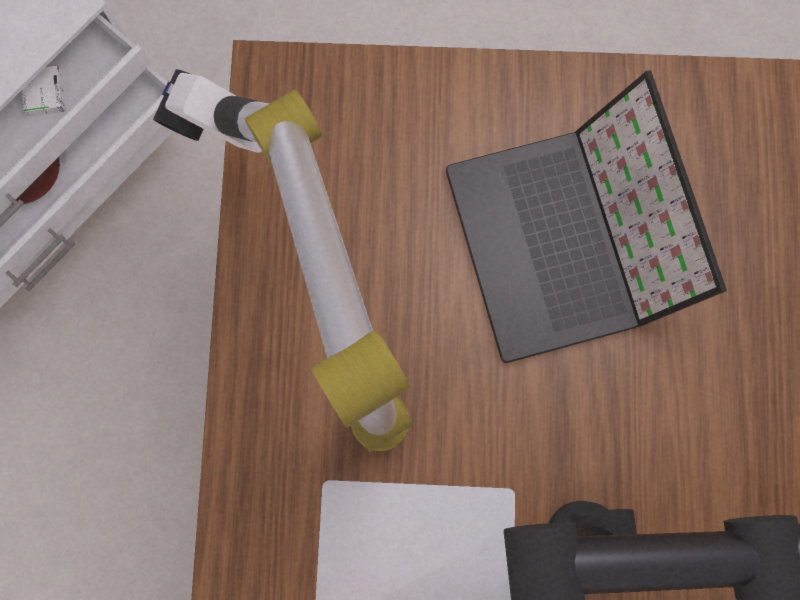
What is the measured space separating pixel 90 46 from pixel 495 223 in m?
0.983

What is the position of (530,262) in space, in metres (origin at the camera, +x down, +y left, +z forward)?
(-0.056, -0.193, 1.356)

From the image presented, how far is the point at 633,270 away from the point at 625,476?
296 millimetres

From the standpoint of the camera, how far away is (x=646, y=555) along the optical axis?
995 mm

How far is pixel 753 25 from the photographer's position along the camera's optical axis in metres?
2.238

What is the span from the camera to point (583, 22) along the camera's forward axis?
2.238m

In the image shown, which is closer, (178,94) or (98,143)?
(178,94)

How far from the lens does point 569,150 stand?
4.550 ft

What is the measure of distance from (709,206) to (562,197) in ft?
0.739

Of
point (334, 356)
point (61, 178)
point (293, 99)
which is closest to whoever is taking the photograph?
point (334, 356)

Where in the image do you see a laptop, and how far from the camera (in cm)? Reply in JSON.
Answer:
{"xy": [585, 229], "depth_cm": 136.4}

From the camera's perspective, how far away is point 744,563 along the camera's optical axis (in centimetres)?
100.9

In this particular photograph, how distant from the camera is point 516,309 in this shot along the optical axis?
1343 millimetres

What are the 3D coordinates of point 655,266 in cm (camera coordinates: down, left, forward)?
(-4.7, -35.7, 127.7)

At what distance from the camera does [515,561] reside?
0.984m

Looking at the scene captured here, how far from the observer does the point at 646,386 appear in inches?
52.53

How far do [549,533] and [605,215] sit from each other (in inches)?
22.05
